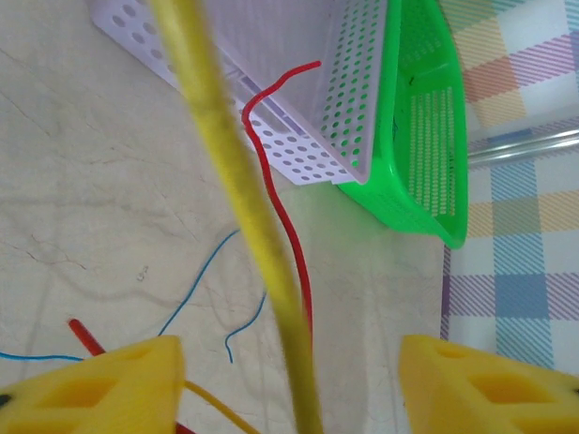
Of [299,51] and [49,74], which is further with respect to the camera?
[299,51]

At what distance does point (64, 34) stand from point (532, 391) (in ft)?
0.955

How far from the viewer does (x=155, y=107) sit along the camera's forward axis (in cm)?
27.6

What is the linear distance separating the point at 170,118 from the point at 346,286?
28.3 centimetres

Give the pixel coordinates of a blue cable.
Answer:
(192,289)

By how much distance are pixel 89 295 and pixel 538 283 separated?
0.767 m

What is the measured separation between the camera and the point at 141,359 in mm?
77

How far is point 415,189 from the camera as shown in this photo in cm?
59.3

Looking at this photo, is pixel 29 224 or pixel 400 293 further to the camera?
pixel 400 293

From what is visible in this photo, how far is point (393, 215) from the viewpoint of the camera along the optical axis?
0.475 meters

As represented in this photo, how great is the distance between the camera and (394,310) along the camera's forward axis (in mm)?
546

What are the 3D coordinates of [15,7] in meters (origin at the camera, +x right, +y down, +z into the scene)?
(-0.161, -0.123, 0.213)

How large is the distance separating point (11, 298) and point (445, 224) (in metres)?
0.513

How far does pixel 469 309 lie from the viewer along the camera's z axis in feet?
2.468

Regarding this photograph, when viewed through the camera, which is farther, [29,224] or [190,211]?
[190,211]

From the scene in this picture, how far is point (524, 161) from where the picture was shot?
2.699 ft

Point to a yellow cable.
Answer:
[247,205]

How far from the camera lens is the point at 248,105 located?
0.901 ft

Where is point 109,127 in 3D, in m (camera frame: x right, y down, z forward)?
(-0.122, -0.061, 0.248)

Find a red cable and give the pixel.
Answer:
(275, 205)
